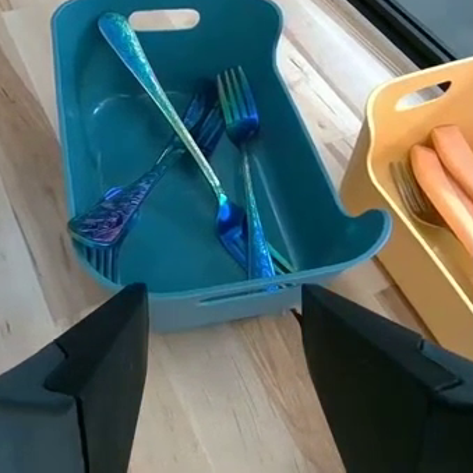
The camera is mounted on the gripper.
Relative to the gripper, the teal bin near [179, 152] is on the left.
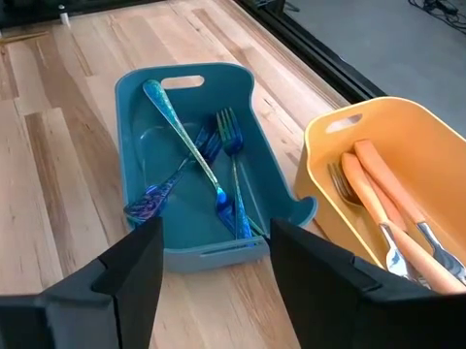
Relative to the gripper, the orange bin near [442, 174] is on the right.
